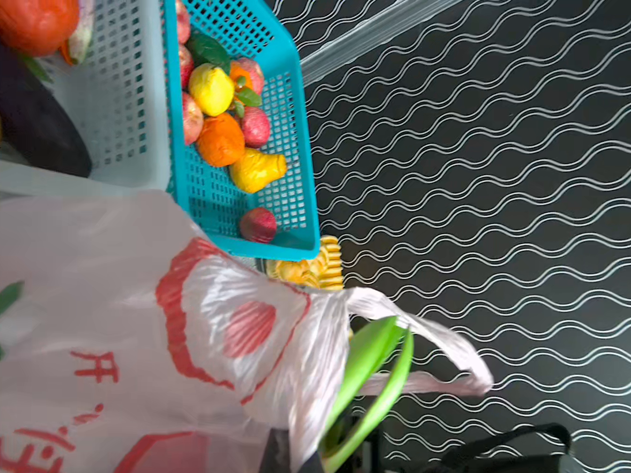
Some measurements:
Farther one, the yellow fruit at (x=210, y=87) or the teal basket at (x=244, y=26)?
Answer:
teal basket
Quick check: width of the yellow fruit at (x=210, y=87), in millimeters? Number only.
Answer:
49
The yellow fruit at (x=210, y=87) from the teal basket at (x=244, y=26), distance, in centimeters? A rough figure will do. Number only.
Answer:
18
